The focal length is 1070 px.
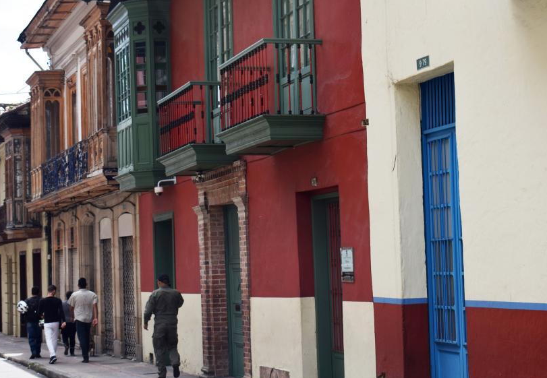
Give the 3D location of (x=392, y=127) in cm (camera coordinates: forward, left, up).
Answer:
(1043, -115, 60)

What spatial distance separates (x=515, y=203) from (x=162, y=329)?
8.77 m

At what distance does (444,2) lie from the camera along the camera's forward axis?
9367mm

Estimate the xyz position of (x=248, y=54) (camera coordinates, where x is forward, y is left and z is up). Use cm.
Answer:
(1265, 29, 158)

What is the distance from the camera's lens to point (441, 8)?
9.43m

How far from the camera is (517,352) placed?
831cm

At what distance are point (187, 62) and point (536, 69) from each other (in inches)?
380

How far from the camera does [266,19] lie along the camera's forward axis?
13.6m

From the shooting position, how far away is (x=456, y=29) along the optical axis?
9200 millimetres

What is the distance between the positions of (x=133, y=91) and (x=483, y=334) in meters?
10.3

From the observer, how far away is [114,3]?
760 inches

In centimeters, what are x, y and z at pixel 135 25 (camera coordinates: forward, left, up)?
(1801, 232, 274)

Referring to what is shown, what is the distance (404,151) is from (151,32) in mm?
8548

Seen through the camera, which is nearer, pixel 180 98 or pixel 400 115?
pixel 400 115

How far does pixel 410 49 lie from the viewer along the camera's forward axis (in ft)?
33.0

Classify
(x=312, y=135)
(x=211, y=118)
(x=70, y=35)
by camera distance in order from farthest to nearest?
(x=70, y=35) → (x=211, y=118) → (x=312, y=135)

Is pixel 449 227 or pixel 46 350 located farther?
pixel 46 350

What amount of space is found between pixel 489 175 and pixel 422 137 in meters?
1.81

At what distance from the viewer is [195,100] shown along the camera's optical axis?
1608cm

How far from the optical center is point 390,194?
10.4 m

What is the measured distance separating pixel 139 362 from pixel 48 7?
28.8 feet

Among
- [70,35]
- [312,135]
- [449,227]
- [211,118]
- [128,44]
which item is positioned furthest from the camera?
[70,35]

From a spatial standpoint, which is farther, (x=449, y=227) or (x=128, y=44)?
(x=128, y=44)
